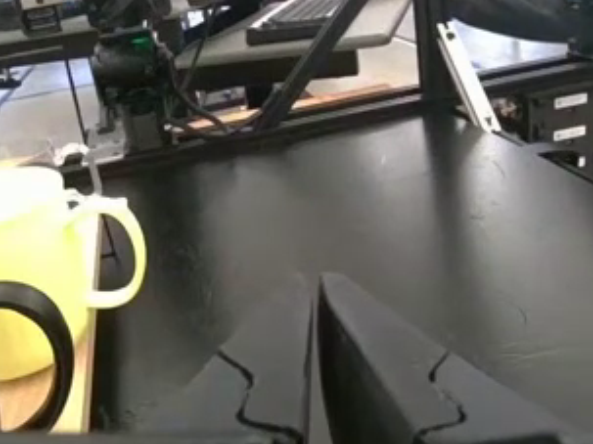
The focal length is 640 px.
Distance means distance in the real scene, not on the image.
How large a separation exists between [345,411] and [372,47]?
0.928 m

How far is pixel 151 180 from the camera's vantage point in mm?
690

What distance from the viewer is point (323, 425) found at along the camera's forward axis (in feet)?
1.072

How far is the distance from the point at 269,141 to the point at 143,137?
151 millimetres

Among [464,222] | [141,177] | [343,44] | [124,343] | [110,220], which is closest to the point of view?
[124,343]

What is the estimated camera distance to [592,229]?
1.530 ft

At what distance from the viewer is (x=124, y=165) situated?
0.735 meters

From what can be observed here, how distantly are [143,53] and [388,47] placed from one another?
0.471 metres

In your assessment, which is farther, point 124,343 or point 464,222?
point 464,222

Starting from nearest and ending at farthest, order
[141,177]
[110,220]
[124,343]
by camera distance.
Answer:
[124,343]
[110,220]
[141,177]

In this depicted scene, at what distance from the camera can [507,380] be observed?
1.110ft

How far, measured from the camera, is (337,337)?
0.088 meters

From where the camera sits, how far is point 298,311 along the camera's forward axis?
8.9 centimetres

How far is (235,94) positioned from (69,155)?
33.5 centimetres

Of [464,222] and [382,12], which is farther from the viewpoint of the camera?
[382,12]

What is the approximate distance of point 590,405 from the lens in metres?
0.313

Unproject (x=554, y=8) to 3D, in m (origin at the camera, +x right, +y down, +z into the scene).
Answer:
(0.346, -0.288, 0.861)

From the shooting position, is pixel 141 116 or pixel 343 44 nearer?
pixel 141 116

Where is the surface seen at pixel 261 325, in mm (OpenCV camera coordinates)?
(-5, 14, 84)

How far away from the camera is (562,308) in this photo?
0.387 meters

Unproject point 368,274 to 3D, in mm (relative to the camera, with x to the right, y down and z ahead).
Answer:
(50, 37, 456)

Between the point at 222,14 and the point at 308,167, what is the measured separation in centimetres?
67.8

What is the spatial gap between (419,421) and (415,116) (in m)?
0.736
